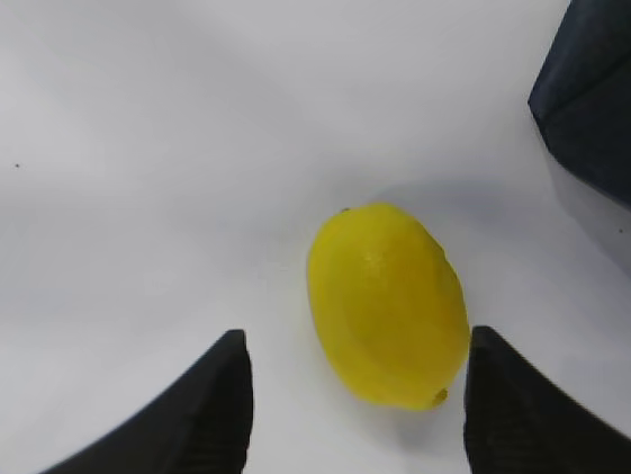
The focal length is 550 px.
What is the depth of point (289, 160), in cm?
23.0
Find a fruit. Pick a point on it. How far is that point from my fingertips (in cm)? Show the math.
Where the fingertips would meet: at (357, 365), depth ≈ 12.1 cm
Fruit: at (388, 305), depth ≈ 16.8 cm
Forward = object depth − fingertip depth = 16.8 − 12.1 = 4.7 cm
Right of the fingertips ≈ 0.9 cm
Down from the fingertips ≈ -0.8 cm
Total distance = √(forward² + right² + down²) = √(4.7² + 0.9² + (-0.8)²) = 4.9 cm
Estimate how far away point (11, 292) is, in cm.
20.1
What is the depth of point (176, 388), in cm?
9.1
